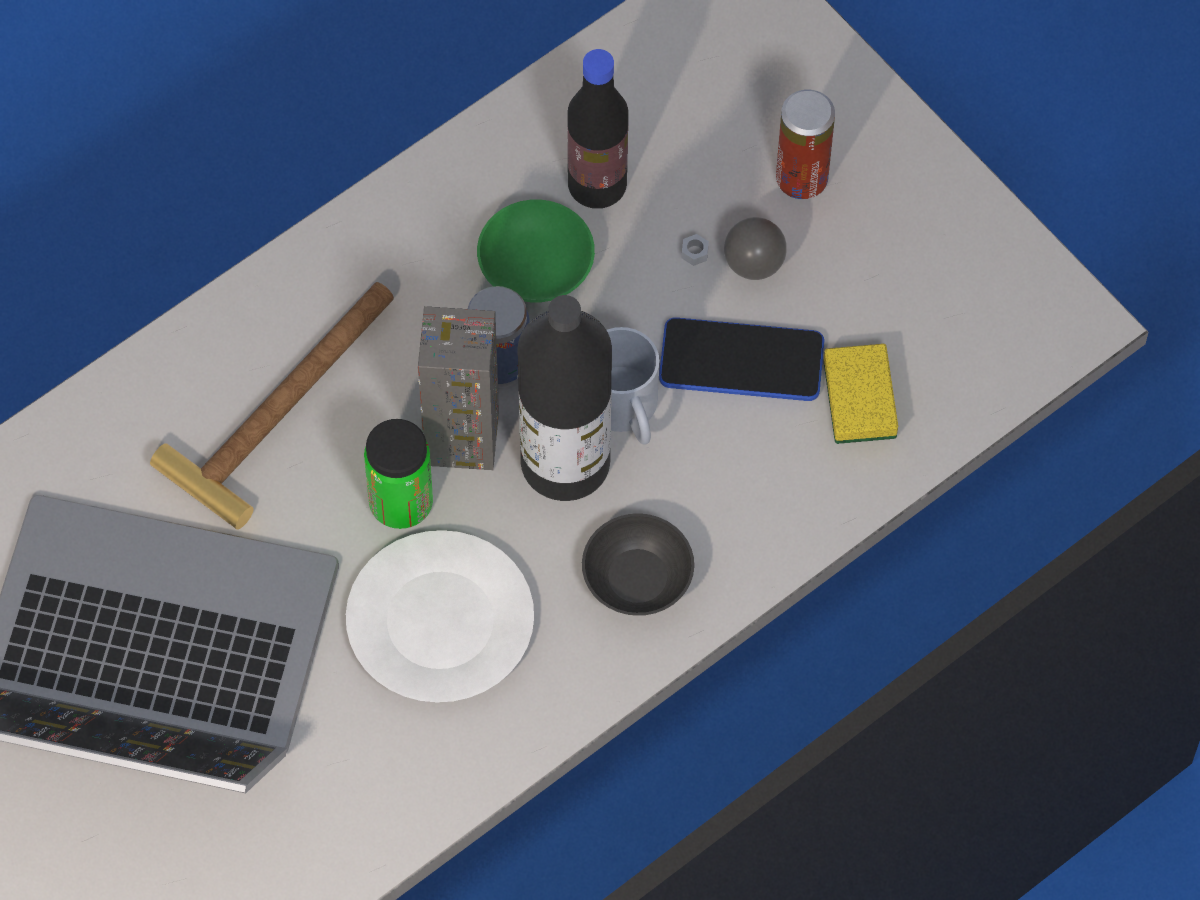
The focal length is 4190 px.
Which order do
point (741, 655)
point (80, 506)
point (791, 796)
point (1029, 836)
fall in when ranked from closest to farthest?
point (791, 796) → point (80, 506) → point (1029, 836) → point (741, 655)

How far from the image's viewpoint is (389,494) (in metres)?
3.996

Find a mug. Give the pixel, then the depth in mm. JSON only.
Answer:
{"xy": [633, 382], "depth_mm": 4137}

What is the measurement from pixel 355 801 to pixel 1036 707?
69.1 centimetres

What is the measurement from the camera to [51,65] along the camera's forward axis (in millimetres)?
5197

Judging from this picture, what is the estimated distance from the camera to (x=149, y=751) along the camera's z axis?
3824 millimetres

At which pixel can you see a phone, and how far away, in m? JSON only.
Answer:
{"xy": [741, 359], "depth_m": 4.144}

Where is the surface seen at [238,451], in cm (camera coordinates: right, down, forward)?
(-35.2, 0.1, 407.9)

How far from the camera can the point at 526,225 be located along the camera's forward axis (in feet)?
13.813

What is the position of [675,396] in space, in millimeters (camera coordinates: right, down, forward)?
(75, -53, 4135)

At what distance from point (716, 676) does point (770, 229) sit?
2.737 feet

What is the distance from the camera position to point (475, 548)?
13.272 ft

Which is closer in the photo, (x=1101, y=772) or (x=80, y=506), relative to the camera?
(x=80, y=506)

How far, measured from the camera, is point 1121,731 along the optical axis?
4.443 meters

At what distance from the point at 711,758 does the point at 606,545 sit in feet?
2.610

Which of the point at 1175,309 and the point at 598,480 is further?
the point at 1175,309

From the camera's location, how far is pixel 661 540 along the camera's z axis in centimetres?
404.9

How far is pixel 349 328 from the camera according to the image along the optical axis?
13.579 ft

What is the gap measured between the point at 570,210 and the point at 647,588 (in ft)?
1.356
